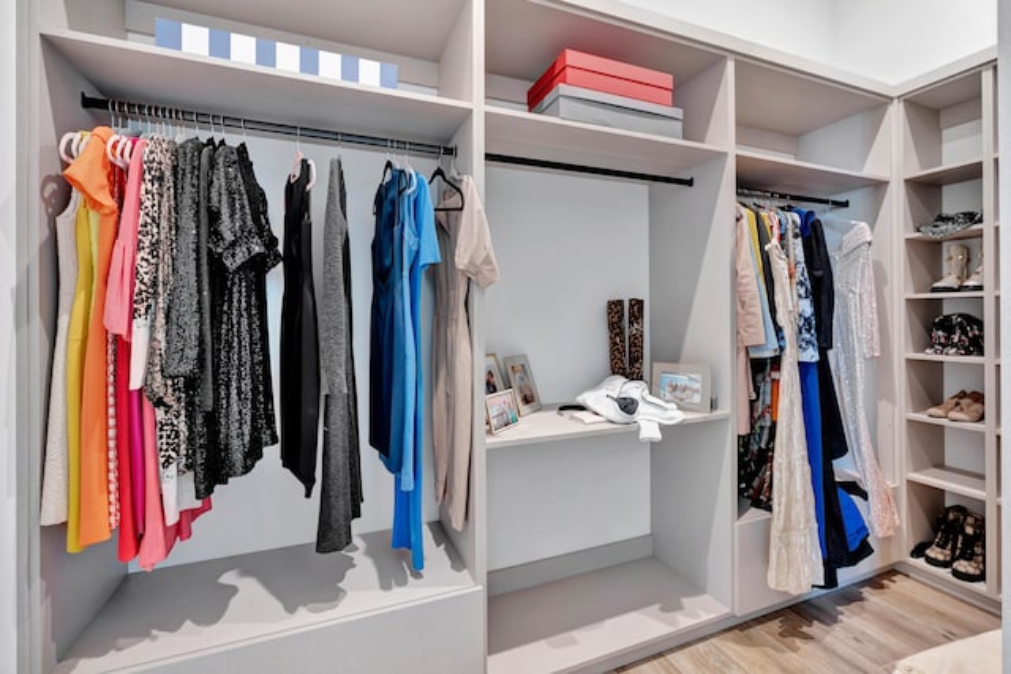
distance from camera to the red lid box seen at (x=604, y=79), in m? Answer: 1.811 m
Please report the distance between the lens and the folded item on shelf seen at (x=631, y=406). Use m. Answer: 1.852 m
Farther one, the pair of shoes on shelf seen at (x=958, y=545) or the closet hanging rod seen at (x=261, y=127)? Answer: the pair of shoes on shelf
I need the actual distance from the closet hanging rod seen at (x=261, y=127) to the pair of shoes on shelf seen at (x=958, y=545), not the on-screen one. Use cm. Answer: 283.3 cm
